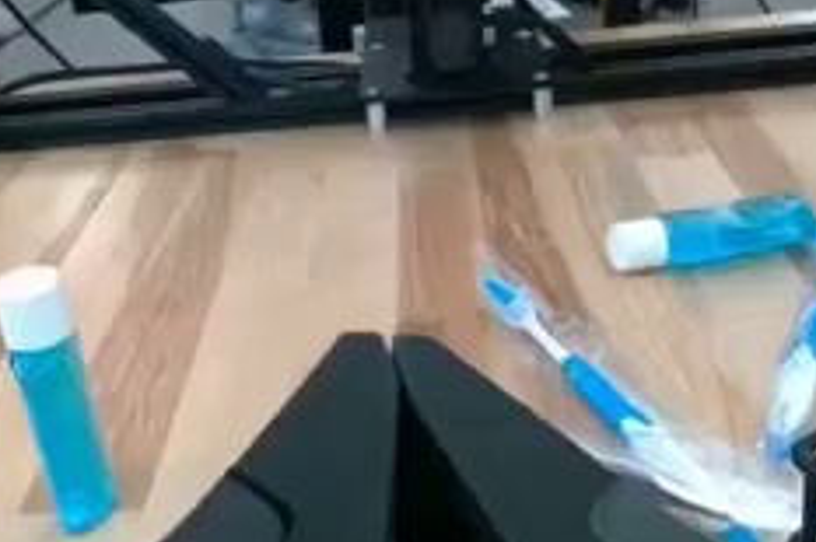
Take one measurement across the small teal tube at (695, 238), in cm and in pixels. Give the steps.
True size ~ 9.8 cm
Edges: (607, 254), (814, 218)
Size in pixels = sqrt((814 - 607)**2 + (254 - 218)**2) = 210 px
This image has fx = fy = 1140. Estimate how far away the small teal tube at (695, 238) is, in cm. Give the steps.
Distance from the camera = focal length * true size / size in pixels = 1140 * 9.8 / 210 = 53.2 cm
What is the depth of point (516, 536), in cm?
6.7
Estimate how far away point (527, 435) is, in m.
0.082
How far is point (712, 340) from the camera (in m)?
0.454
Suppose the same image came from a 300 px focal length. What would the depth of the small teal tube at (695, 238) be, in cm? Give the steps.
Distance from the camera = focal length * true size / size in pixels = 300 * 9.8 / 210 = 14.0 cm
